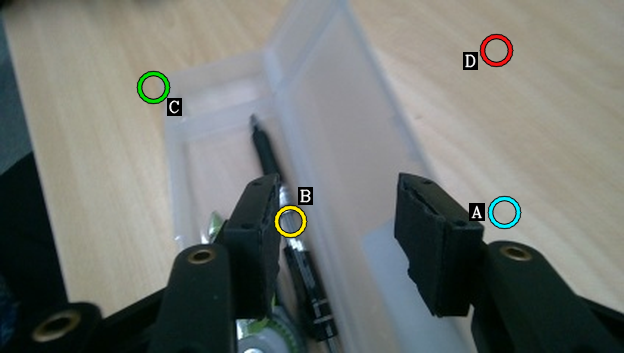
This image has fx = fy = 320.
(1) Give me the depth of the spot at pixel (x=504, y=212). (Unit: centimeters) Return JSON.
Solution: {"answer_cm": 17.8}
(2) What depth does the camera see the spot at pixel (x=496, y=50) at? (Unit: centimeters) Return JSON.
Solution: {"answer_cm": 22.6}
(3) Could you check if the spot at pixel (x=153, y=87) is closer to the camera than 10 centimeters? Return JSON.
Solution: {"answer": false}
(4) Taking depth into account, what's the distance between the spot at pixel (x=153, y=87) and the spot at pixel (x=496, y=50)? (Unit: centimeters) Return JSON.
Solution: {"answer_cm": 24.9}
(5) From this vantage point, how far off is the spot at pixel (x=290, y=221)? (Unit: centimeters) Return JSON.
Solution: {"answer_cm": 18.2}
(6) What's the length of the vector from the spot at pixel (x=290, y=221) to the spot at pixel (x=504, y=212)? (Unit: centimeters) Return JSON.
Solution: {"answer_cm": 12.0}
